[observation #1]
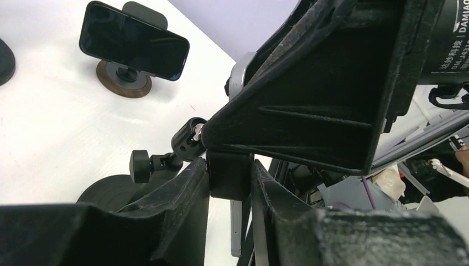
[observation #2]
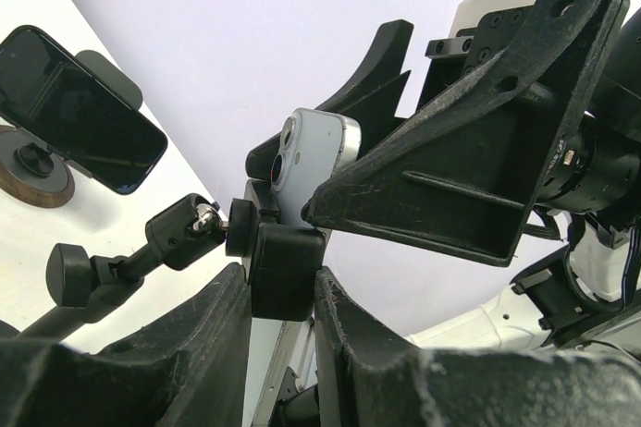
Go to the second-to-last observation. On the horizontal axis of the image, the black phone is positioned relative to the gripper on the left.
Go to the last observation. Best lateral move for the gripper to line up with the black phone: left.
